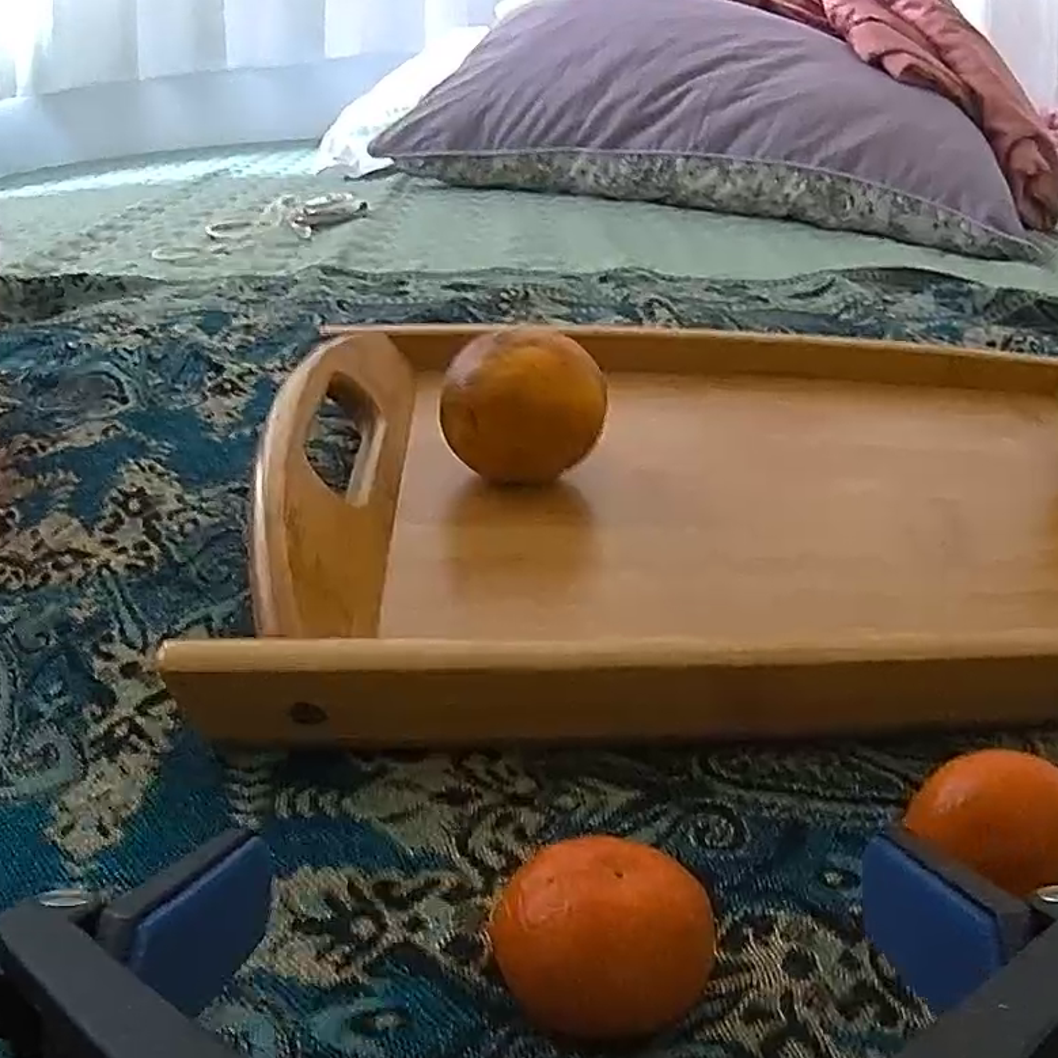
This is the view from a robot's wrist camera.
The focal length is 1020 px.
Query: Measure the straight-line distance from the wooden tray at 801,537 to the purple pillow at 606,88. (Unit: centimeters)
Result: around 79.7 cm
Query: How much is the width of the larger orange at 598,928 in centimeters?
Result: around 3.5 cm
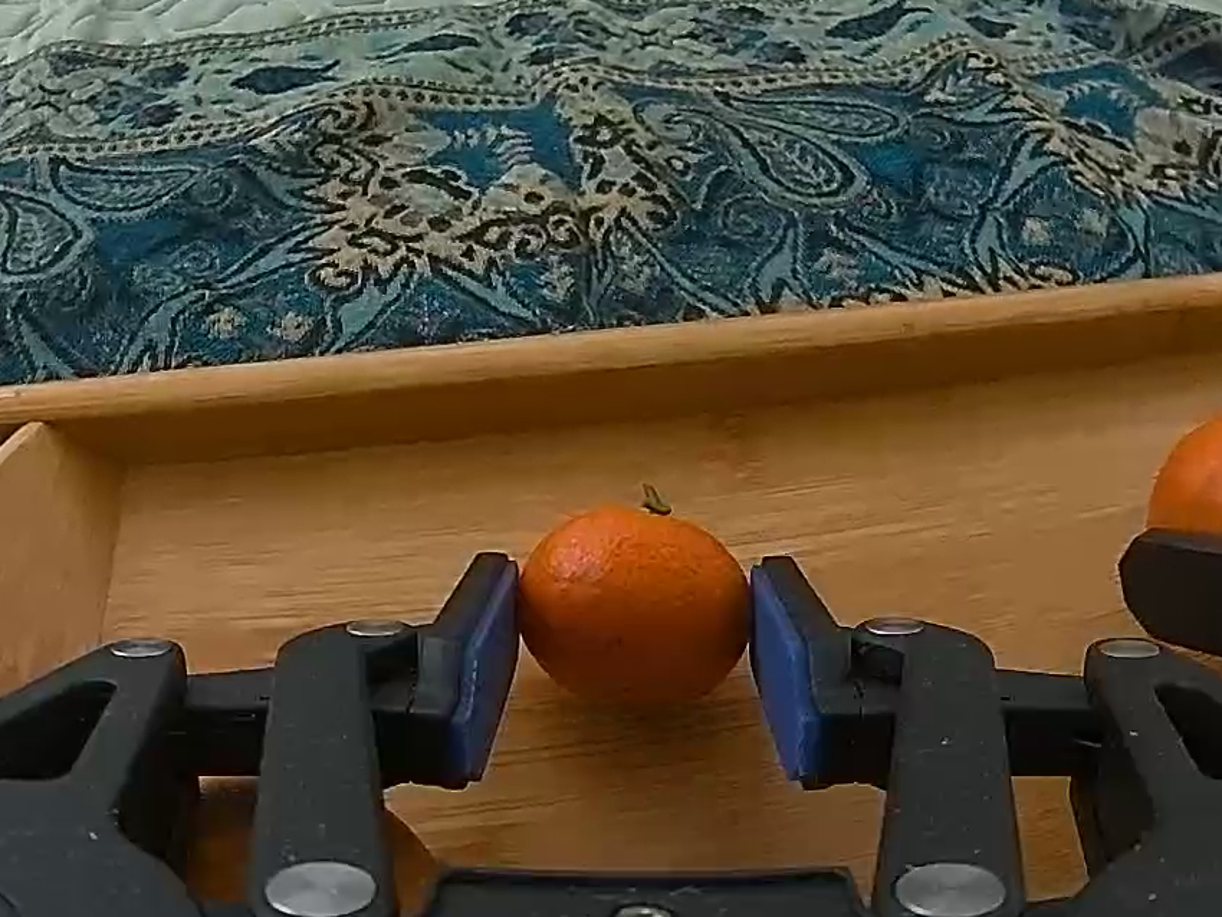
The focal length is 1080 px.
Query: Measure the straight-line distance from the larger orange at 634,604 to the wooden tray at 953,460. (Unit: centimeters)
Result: around 9.7 cm
